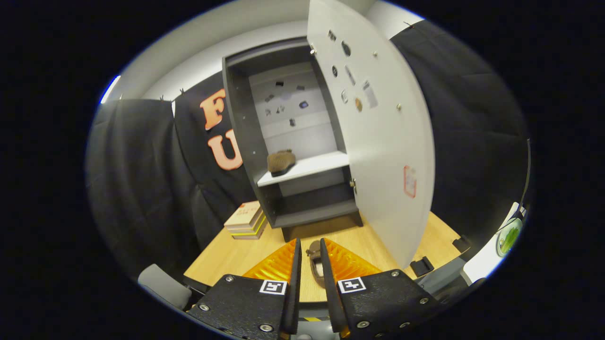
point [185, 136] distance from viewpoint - 912 mm
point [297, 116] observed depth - 699 mm
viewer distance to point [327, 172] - 786 mm
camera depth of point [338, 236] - 557 mm
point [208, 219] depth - 1032 mm
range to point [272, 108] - 686 mm
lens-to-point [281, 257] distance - 107 mm
